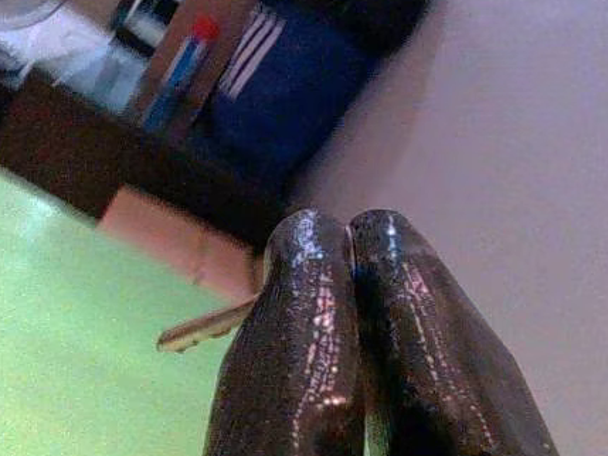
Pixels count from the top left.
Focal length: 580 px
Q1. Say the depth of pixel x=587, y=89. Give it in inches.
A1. It's about 21.3 inches away.

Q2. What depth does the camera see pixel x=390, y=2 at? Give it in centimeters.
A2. 98.6 centimeters from the camera.

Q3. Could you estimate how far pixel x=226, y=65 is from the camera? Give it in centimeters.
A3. That's 116.1 centimeters.

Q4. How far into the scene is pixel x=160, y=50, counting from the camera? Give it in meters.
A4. About 1.169 meters.

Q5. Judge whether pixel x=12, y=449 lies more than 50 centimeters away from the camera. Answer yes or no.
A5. no

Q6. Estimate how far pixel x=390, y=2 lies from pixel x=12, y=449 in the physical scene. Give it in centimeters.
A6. Looks like 90.5 centimeters.

